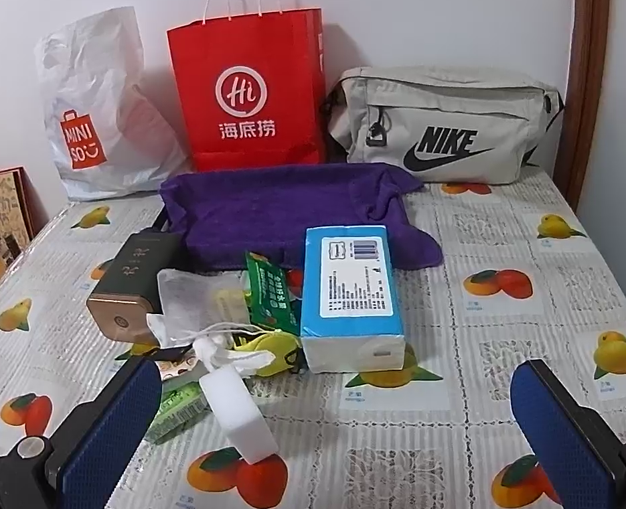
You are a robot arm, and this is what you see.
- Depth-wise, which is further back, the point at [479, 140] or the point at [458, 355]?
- the point at [479, 140]
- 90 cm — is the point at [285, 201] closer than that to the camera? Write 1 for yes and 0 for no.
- 1
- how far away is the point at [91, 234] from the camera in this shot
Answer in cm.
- 60.3 cm
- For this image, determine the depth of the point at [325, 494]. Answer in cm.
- 28.1 cm
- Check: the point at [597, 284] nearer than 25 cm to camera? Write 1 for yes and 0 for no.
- 0
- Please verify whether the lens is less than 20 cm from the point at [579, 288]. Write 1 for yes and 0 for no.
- 0
